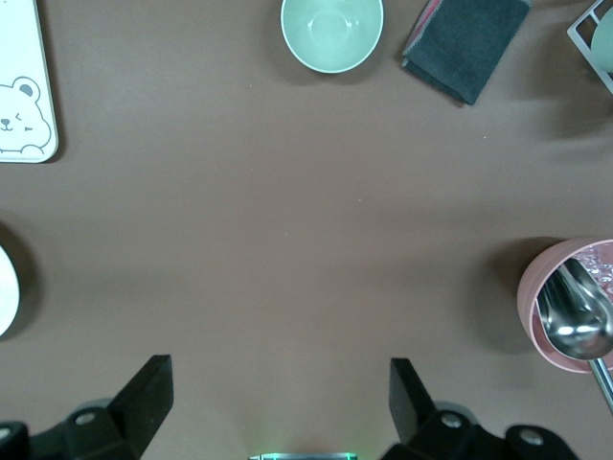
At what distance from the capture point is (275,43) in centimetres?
49.0

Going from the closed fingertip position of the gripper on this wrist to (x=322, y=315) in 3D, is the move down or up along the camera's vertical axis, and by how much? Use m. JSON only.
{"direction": "down", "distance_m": 0.075}

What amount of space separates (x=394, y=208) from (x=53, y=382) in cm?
63.0

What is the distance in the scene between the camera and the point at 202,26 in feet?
1.58

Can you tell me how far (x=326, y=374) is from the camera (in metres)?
0.62

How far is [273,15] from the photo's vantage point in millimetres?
481

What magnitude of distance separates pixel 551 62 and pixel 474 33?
124 mm

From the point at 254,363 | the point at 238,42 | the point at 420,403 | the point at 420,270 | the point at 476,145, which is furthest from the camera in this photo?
the point at 254,363

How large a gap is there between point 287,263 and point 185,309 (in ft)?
0.59

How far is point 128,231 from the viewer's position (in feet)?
1.81

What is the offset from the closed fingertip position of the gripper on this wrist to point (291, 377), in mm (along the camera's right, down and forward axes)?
(-18, 186, 459)

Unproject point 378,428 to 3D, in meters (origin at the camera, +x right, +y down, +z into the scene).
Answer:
(0.124, 0.350, 0.653)

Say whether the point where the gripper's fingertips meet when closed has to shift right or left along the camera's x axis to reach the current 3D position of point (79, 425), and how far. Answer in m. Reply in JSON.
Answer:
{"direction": "left", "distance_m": 0.053}

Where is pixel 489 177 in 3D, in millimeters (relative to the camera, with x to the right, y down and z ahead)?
(266, -79, 543)

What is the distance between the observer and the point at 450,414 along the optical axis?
107 mm

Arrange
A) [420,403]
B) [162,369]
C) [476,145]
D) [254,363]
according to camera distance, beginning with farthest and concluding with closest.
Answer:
[254,363], [476,145], [162,369], [420,403]

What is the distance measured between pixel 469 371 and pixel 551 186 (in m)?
0.33

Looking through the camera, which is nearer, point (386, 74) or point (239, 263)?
point (386, 74)

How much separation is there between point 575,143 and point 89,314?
2.566 ft

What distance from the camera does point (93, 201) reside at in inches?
21.24

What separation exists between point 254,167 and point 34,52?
0.32 m

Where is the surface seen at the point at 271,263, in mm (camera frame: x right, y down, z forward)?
(-57, 48, 570)

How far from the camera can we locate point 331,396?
2.080 ft

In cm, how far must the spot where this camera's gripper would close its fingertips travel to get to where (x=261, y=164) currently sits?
40.3

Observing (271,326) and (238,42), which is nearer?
(238,42)

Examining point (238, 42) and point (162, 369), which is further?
point (238, 42)

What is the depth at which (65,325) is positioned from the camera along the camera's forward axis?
590mm
